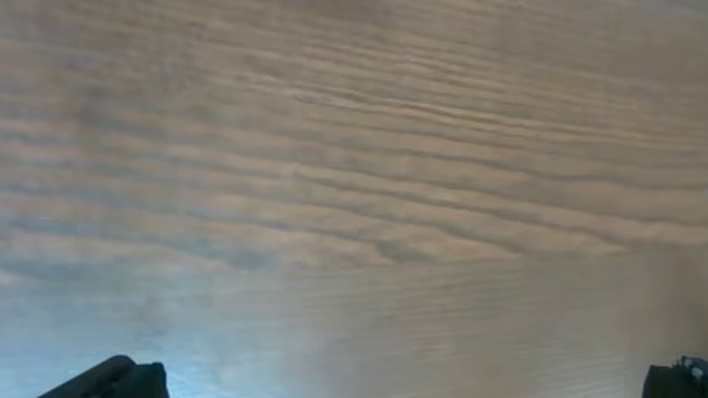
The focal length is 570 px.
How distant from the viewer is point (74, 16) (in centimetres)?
26.1

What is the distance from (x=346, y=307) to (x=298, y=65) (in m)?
0.134

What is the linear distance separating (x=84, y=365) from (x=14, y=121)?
11.2 cm

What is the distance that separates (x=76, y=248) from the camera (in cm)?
26.7

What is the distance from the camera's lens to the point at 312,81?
0.306 m

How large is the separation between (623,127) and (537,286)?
13.7 cm

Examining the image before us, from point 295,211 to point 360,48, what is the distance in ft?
0.317

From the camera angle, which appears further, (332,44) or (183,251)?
(332,44)

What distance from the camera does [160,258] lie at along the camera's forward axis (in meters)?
0.281

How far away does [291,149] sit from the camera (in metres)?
0.303

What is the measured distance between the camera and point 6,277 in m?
0.257

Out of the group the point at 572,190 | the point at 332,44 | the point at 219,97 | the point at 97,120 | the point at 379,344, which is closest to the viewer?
the point at 97,120

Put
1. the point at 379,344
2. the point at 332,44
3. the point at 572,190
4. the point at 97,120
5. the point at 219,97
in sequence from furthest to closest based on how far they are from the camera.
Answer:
the point at 572,190 → the point at 379,344 → the point at 332,44 → the point at 219,97 → the point at 97,120

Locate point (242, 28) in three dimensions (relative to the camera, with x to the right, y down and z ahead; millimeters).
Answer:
(-55, -85, 290)

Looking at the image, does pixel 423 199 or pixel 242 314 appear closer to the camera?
pixel 242 314

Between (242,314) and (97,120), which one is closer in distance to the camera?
(97,120)

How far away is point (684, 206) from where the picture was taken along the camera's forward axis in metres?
0.431

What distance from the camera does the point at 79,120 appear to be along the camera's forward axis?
0.264 metres

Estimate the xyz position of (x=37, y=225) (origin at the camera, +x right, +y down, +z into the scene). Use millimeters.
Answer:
(-137, 11, 261)

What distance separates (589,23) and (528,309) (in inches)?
7.98

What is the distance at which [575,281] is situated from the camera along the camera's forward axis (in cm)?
38.8

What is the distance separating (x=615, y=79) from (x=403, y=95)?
176 millimetres

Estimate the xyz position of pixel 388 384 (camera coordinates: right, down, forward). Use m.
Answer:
(0.021, 0.108, 0.333)
